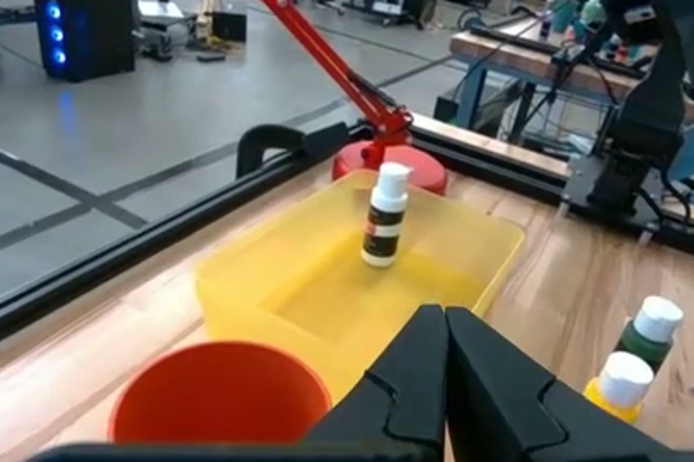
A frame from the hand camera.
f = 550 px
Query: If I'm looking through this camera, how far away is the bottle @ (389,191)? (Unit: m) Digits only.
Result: 0.501
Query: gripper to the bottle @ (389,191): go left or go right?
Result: left
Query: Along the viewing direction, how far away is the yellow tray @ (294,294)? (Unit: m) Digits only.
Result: 0.489
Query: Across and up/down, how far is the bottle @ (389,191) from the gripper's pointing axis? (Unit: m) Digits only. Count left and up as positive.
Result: 0.013, -0.070
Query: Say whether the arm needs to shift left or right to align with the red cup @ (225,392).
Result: left
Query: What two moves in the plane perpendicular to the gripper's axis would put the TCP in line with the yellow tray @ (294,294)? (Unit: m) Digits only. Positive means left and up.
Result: 0.097, -0.152
